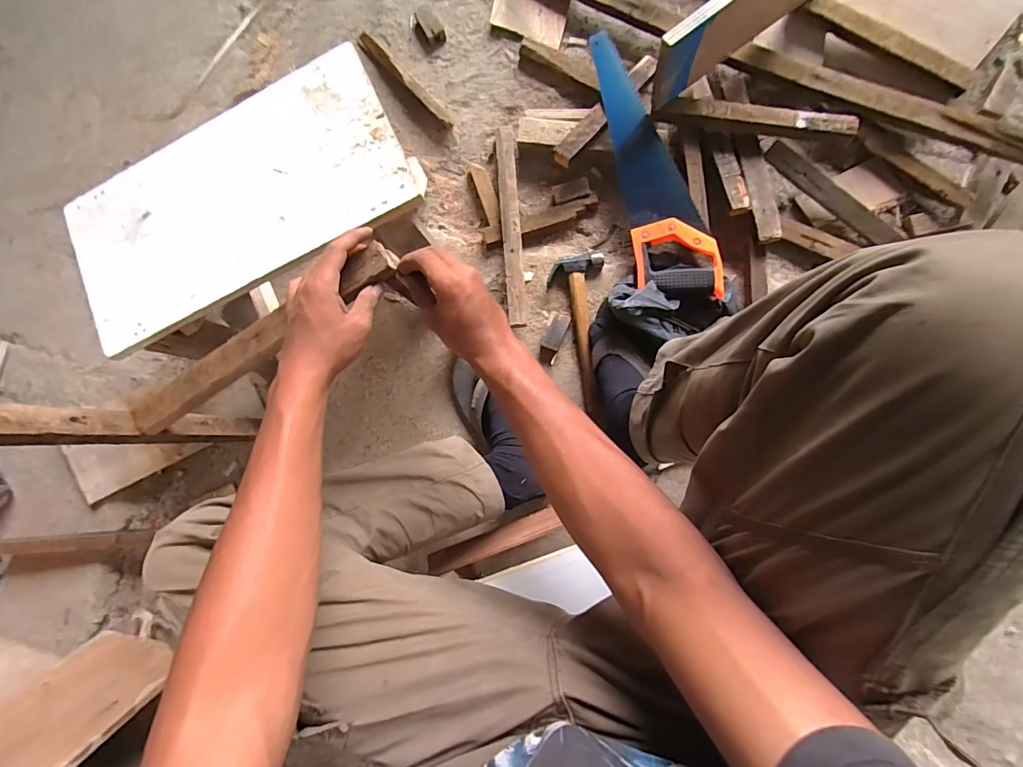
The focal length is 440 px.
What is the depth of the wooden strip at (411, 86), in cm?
75.3
